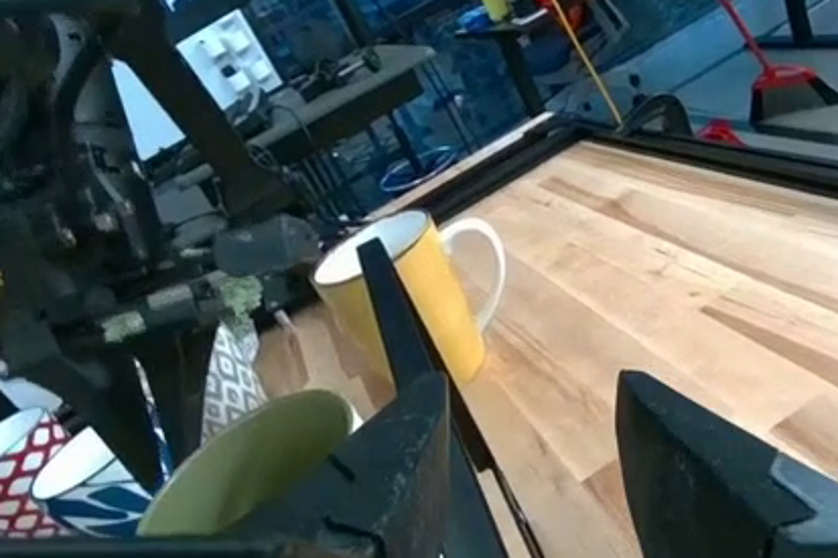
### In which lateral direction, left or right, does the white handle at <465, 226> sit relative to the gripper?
Left, I think.

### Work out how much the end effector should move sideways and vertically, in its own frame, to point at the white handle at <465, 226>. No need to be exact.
It's 2 centimeters to the left and 7 centimeters down in the gripper's frame.

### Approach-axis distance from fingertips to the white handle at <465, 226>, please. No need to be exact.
36 centimeters in the pointing direction.

